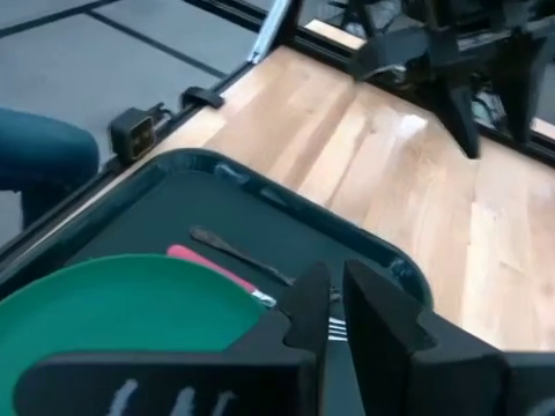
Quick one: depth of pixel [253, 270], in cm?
38.4 centimeters
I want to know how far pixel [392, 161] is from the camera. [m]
0.560 meters
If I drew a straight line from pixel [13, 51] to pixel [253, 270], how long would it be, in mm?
2189 millimeters
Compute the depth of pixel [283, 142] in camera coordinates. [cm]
53.3 centimeters
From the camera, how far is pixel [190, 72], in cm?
215.5 centimeters
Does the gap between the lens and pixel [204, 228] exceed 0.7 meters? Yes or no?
no
